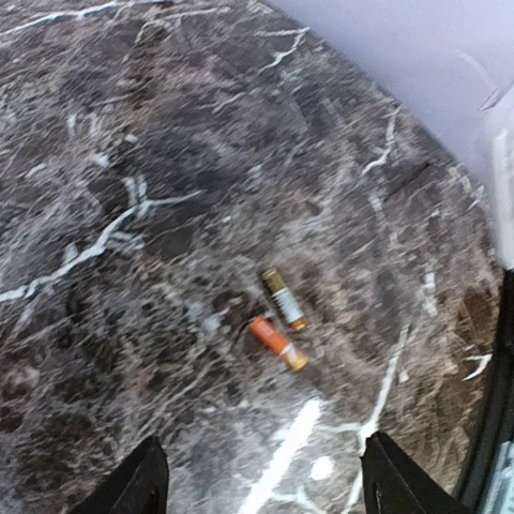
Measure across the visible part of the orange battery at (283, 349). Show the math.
Physical span ≈ 4.3 cm
Edge pixels: (253, 321), (303, 367)
Apparent span = sqrt((303 - 253)^2 + (367 - 321)^2) = 68 px
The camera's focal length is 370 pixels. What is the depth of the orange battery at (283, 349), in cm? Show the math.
Distance = focal length * physical span / apparent span = 370 * 4.3 / 68 = 23.4 cm
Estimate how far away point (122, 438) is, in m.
0.171
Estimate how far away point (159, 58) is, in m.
0.304
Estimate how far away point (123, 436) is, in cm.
17.2
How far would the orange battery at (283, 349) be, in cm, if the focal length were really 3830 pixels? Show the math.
Distance = focal length * physical span / apparent span = 3830 * 4.3 / 68 = 242.2 cm
